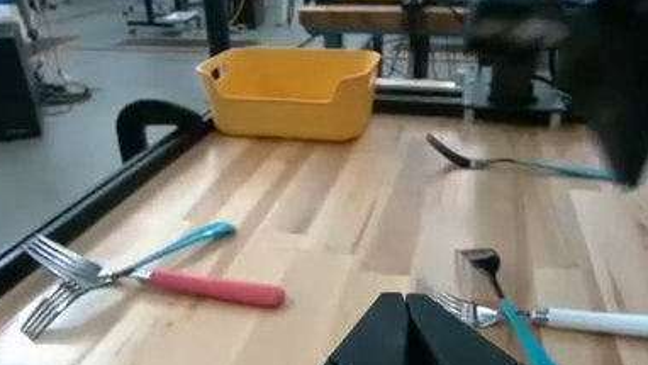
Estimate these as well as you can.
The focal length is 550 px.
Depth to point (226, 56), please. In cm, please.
73.4
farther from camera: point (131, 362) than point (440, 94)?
no
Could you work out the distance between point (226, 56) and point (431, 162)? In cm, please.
31.5
